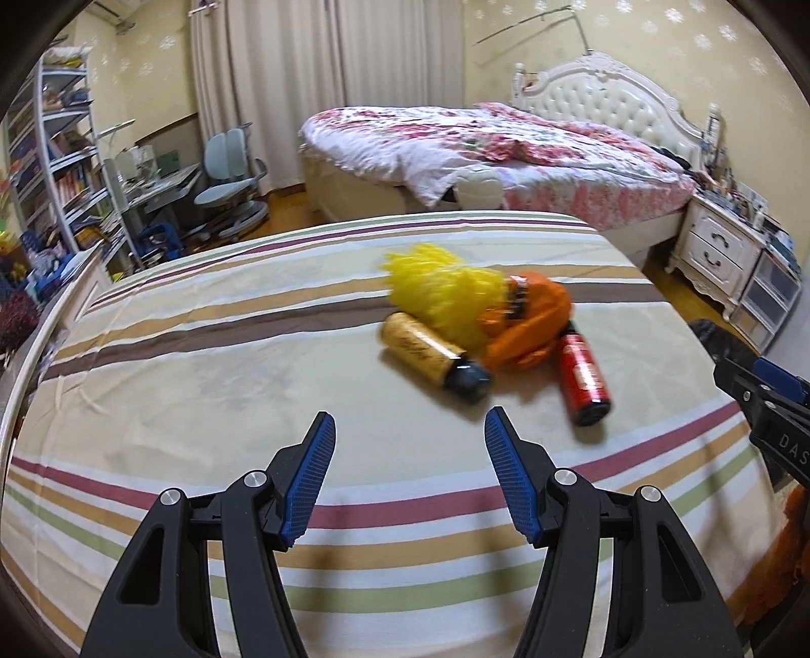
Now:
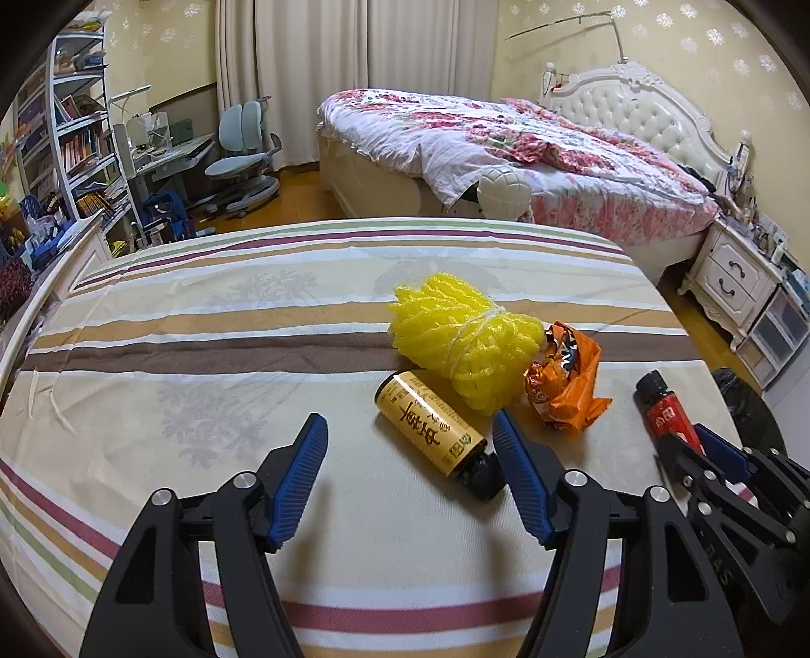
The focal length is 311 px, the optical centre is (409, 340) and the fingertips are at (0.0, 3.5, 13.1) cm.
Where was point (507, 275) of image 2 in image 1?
[480, 249]
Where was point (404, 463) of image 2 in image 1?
[405, 382]
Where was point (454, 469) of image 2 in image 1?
[443, 374]
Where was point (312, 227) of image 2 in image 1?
[311, 230]
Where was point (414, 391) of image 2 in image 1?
[407, 323]
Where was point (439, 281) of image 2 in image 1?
[418, 249]
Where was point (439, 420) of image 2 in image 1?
[427, 341]
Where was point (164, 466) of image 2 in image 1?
[201, 418]
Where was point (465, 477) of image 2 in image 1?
[453, 378]
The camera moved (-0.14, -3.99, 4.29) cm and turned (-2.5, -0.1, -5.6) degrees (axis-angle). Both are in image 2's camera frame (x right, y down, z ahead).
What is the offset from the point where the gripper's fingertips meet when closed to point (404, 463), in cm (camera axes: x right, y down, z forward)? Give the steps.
Match in image 1: (405, 382)
Lens distortion: small
Without the rotation = (405, 382) rotated by (2.5, 0.1, 5.6) degrees = (402, 368)
Parallax in y = 368 - 463 = -95 px
Pixels from centre = 368 - 340 = 28 px
Depth = (focal length * move down - pixels from centre * move ahead) / parallax = (311 * (-3.99) - 28 * 4.29) / (-95) = (-1240.89 - 120.12) / (-95) = -1361.01 / (-95) = 14.3 cm
Right of the camera ~ -0.2 cm
Down from the camera ~ 6.0 cm
Offset = (right, down, depth) - fingertips = (-0.2, 6.0, 14.3) - (0.0, 3.5, 13.1) = (-0.2, 2.5, 1.2) cm
Between the fingers? no
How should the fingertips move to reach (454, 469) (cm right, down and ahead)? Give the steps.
Match in image 1: (443, 374)
Lens distortion: too large to triangulate
Depth ~ 11.8 cm
Right of the camera ~ 1.8 cm
Down from the camera ~ 5.2 cm
Offset = (right, down, depth) - fingertips = (1.8, 5.2, 11.8) - (0.0, 3.5, 13.1) = (1.8, 1.7, -1.3) cm
Between the fingers? maybe
